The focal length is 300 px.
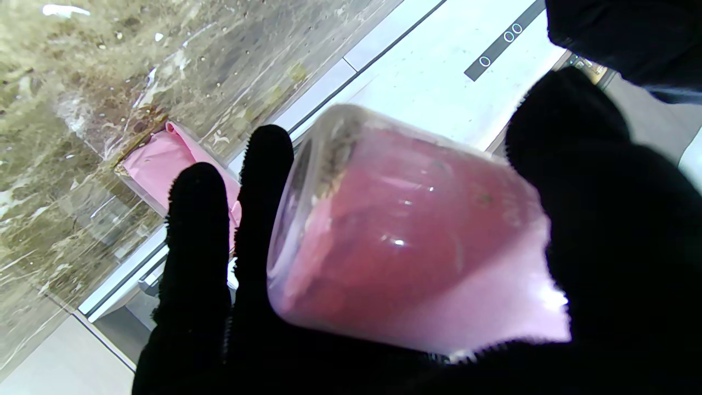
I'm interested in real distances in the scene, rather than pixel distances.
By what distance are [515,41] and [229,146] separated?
2.560 feet

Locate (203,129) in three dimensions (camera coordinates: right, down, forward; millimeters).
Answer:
(-135, -65, 293)

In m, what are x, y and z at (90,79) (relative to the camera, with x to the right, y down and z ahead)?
(-0.118, -0.055, 0.140)

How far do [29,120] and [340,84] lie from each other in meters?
0.590

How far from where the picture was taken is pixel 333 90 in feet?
2.155

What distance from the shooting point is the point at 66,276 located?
310 millimetres

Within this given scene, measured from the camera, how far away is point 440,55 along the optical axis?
2.369 ft

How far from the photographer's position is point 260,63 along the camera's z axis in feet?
0.915

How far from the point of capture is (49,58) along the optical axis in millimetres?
115

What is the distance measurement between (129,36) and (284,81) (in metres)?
0.258

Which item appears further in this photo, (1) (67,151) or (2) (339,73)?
(2) (339,73)

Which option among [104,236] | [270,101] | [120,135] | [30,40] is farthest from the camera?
[270,101]

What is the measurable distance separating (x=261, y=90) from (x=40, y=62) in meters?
0.238

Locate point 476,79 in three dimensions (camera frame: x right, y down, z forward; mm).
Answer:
(332, -286, 733)

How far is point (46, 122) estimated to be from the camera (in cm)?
13.8

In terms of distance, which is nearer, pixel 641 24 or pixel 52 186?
pixel 641 24

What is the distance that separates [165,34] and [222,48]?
5.6cm

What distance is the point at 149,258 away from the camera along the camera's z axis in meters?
0.544

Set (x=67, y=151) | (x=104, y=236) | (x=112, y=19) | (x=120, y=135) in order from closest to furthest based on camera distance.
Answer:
(x=112, y=19), (x=67, y=151), (x=120, y=135), (x=104, y=236)

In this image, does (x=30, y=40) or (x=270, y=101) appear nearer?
(x=30, y=40)

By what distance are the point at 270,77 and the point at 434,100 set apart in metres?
0.487

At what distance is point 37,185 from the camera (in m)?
0.165

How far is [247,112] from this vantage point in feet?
1.186
